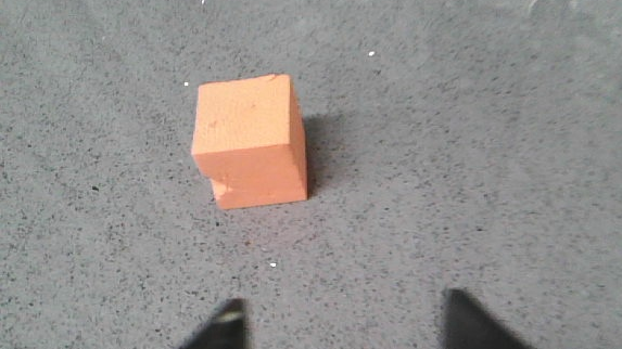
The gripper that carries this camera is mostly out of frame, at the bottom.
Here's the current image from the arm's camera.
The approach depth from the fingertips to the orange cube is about 20.6 cm.
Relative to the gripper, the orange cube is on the left.
